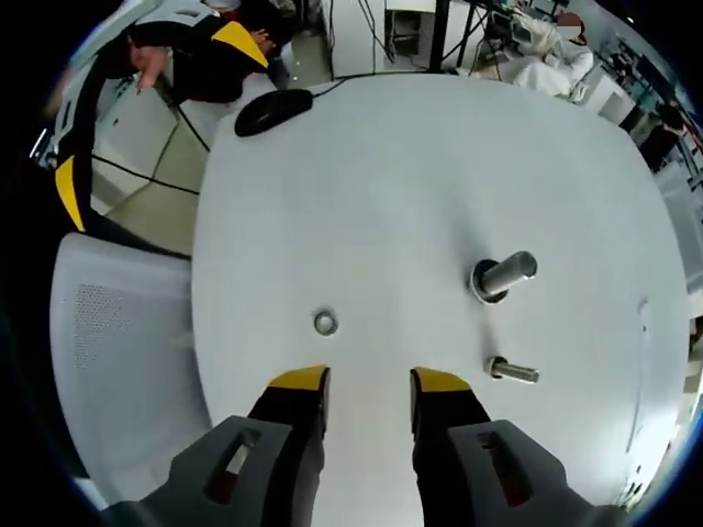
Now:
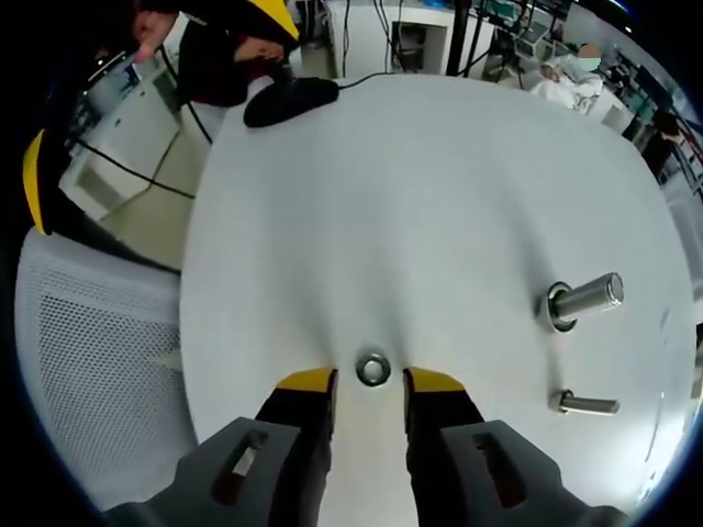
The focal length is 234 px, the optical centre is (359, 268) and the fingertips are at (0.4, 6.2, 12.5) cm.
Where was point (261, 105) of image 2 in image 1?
[249, 116]
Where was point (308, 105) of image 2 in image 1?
[288, 115]
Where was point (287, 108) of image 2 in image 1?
[270, 118]
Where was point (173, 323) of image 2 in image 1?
[186, 305]
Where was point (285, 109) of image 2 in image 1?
[268, 119]
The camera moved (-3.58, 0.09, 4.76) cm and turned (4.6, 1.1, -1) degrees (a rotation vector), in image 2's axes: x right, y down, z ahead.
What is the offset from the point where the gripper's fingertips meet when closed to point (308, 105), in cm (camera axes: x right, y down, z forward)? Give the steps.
Match in image 1: (288, 115)
Lens distortion: large, but it has little effect on this depth
Without the rotation = (288, 115) rotated by (-4.6, -1.1, 1) degrees = (289, 139)
Parallax in y = 139 − 105 = 34 px
Pixels from centre = 139 − 268 = -129 px
Depth = (focal length × move down − pixels from centre × move ahead) ÷ parallax = (234 × 0.09 − (-129) × 4.76) ÷ 34 = (21.06 − (-614.04)) ÷ 34 = 635.1 ÷ 34 = 18.7 cm
Right of the camera ≈ -5.1 cm
Down from the camera ≈ -16.1 cm
From the fingertips = (right, down, depth) − fingertips = (-5.1, -16.1, 18.7) − (0.4, 6.2, 12.5) = (-5.5, -22.3, 6.2) cm
Between the fingers? no
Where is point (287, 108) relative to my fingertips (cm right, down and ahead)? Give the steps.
Match in image 1: (270, 118)
Lens distortion: large, but it has little effect on this depth
Without the rotation = (270, 118) rotated by (-4.6, -1.1, 1) degrees = (271, 141)
Parallax in y = 141 − 108 = 33 px
Pixels from centre = 141 − 268 = -127 px
Depth = (focal length × move down − pixels from centre × move ahead) ÷ parallax = (234 × 0.09 − (-127) × 4.76) ÷ 33 = (21.06 − (-604.52)) ÷ 33 = 625.58 ÷ 33 = 19.0 cm
Right of the camera ≈ -7.4 cm
Down from the camera ≈ -16.4 cm
From the fingertips = (right, down, depth) − fingertips = (-7.4, -16.4, 19.0) − (0.4, 6.2, 12.5) = (-7.8, -22.6, 6.5) cm
Between the fingers? no
